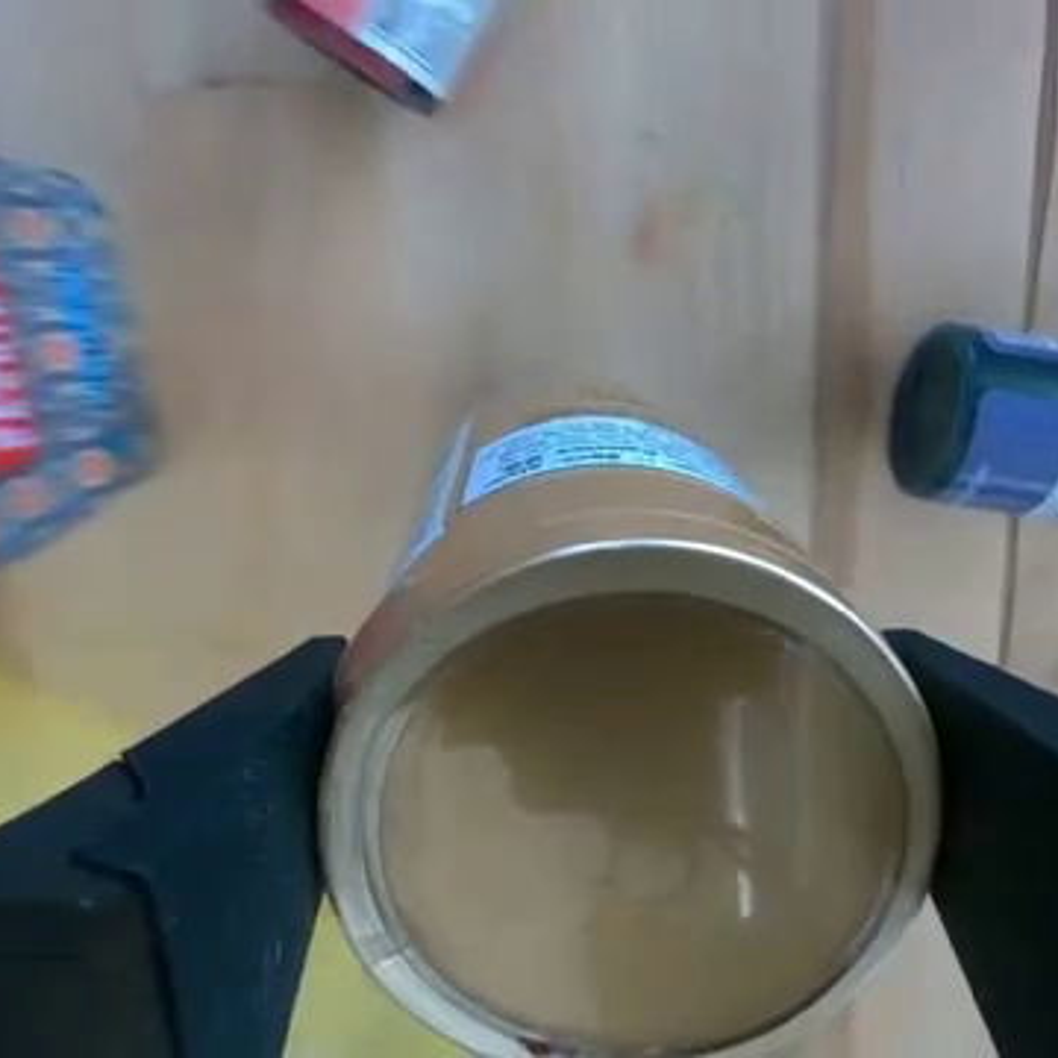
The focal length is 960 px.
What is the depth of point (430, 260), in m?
0.194
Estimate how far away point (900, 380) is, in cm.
19.8
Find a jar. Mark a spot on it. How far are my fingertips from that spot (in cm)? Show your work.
Where the fingertips would meet: pixel (638, 682), depth ≈ 10.9 cm
Jar: pixel (624, 780), depth ≈ 8.8 cm
Ahead = object depth - fingertip depth = 8.8 - 10.9 = -2.1 cm
Right of the fingertips ≈ -0.3 cm
Down from the fingertips ≈ 0.5 cm
Straight-line distance = sqrt(ahead^2 + right^2 + down^2) = sqrt((-2.1)^2 + (-0.3)^2 + 0.5^2) = 2.2 cm
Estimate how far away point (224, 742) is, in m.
0.077
